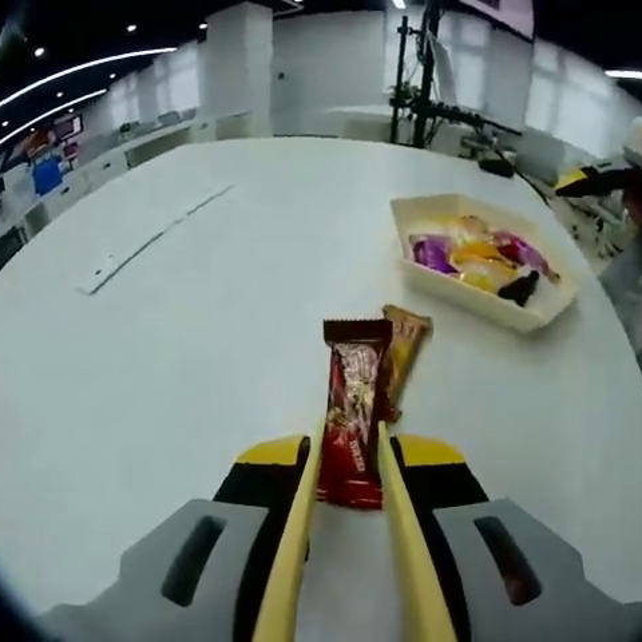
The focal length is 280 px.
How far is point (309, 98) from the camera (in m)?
3.461
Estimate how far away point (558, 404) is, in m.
0.151
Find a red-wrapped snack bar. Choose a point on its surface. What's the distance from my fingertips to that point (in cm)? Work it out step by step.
Where the fingertips would meet: at (339, 426), depth ≈ 12.4 cm
Red-wrapped snack bar: at (349, 482), depth ≈ 11.1 cm
Ahead = object depth - fingertip depth = 11.1 - 12.4 = -1.3 cm
Right of the fingertips ≈ 0.4 cm
Down from the fingertips ≈ 2.3 cm
Total distance = √(ahead² + right² + down²) = √((-1.3)² + 0.4² + 2.3²) = 2.7 cm
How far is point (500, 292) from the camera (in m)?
0.215
